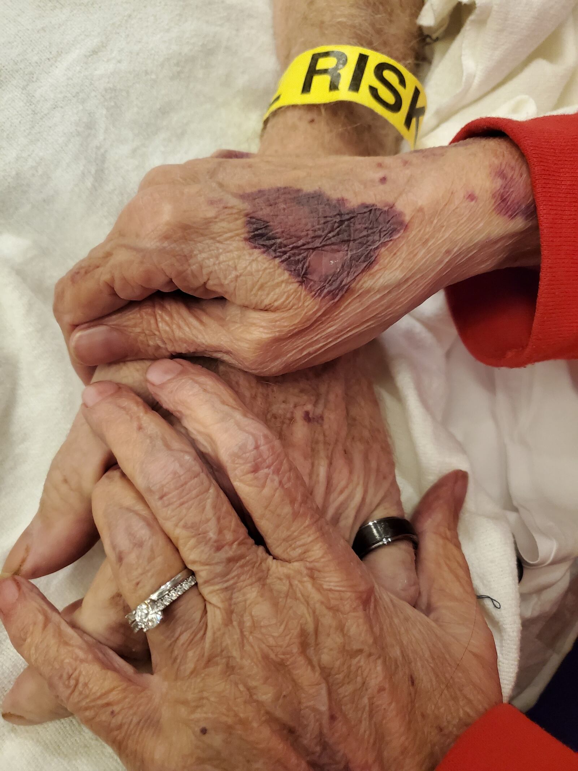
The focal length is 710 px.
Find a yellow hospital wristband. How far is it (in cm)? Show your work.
Position in the image: (354, 85)
Edge pixels: (286, 70), (425, 99)
Apparent size = √((425 - 286)² + (99 - 70)²) = 142 px
Actual size ≈ 5.6 cm
Depth = focal length · actual size / apparent size = 710 · 5.6 / 142 = 28.0 cm
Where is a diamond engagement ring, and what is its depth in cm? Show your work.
Position in the image: (159, 602)
Edge pixels: (131, 628), (193, 572)
Apparent size = √((193 - 131)² + (628 - 572)²) = 84 px
Actual size ≈ 2.3 cm
Depth = focal length · actual size / apparent size = 710 · 2.3 / 84 = 19.4 cm
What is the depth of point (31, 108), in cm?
28.6
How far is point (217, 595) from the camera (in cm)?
20.1
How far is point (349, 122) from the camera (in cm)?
29.0
